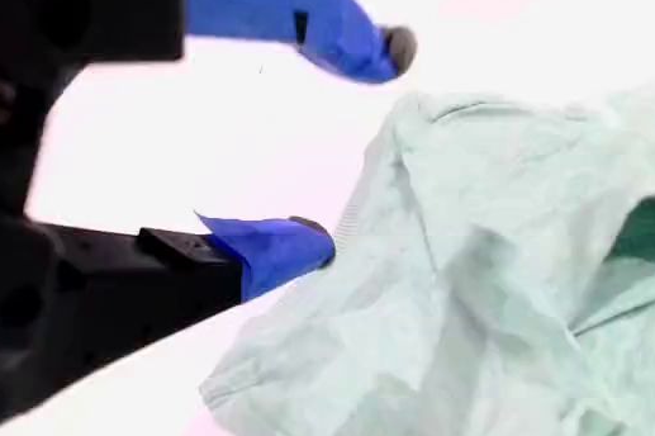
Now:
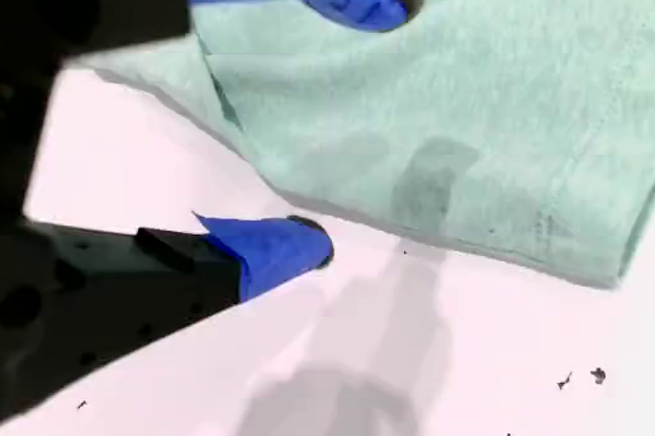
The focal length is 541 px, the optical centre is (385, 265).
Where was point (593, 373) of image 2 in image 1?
out of view
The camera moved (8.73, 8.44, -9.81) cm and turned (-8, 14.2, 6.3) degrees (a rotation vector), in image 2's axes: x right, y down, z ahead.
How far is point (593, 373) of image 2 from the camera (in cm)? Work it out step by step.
In image 1: out of view, so can't triangulate
Estimated depth ~ 12.8 cm
